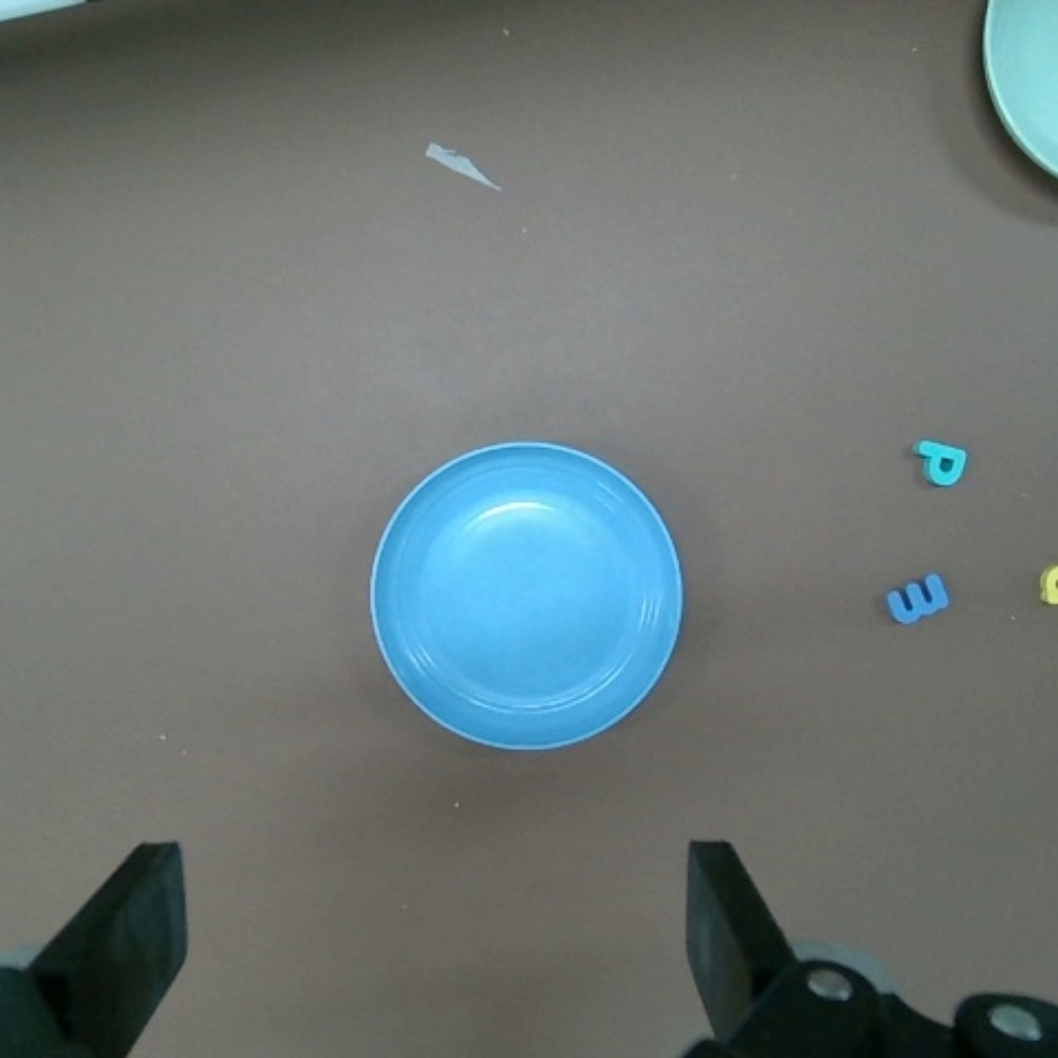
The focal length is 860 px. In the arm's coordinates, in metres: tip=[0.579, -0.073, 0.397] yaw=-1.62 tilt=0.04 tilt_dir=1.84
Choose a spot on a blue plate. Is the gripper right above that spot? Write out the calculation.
Blue plate: at (525, 574)
Where the gripper would land: (501, 572)
Error right in the picture: about 0.016 m
Error up in the picture: about -0.001 m
Picture right, in the arm's axes = (cos(yaw), sin(yaw)) = (cos(-1.62), sin(-1.62)) = (-0.049, -0.999)
Picture up, in the arm's axes = (-sin(yaw), cos(yaw)) = (0.999, -0.049)
Move = error right * picture right + error up * picture up = 0.016 * (-0.049, -0.999) + (-0.001) * (0.999, -0.049) = (-0.002, -0.016) m
New position = tip + move = (0.579, -0.073) + (-0.002, -0.016) = (0.577, -0.089) m
Distance to move = sqrt((-0.002)^2 + (-0.016)^2) = 0.016 m
Lined up (within 0.02 m)? 0.016 < 0.02, so yes
